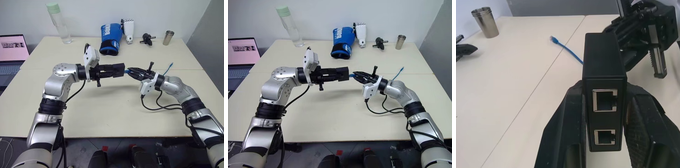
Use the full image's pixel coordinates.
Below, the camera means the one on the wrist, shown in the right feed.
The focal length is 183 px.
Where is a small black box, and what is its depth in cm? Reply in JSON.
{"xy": [603, 72], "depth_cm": 8.4}
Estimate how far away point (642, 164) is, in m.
0.065
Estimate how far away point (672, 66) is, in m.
0.375
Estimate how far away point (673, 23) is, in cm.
18.2
